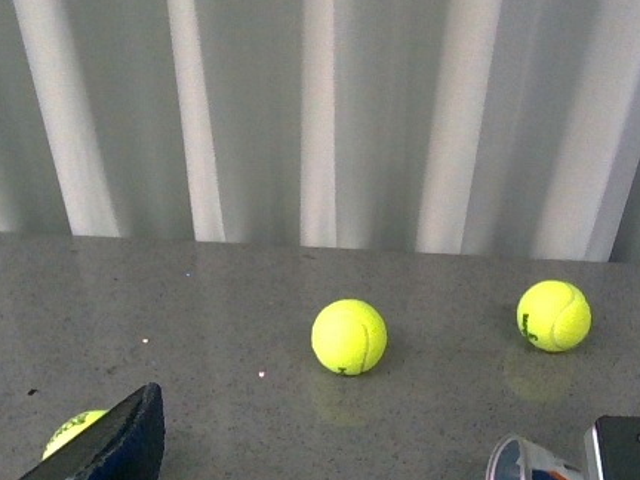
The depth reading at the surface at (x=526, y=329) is 56.2 centimetres.
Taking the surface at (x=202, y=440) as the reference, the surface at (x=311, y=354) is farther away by 9.9 centimetres.
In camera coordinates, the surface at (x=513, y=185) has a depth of 71.4 centimetres.
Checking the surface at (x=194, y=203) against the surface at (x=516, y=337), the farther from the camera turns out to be the surface at (x=194, y=203).
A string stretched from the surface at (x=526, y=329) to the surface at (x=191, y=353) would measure 32.2 centimetres.
